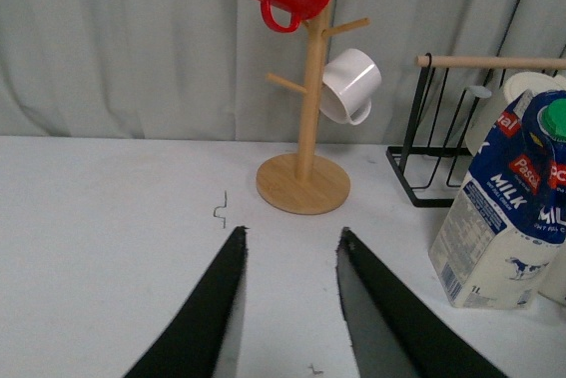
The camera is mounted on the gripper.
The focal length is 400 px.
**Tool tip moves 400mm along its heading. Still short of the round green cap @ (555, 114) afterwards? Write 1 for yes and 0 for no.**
0

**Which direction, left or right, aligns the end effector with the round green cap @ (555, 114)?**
right

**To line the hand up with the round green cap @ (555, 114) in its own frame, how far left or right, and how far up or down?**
219mm right / 56mm down

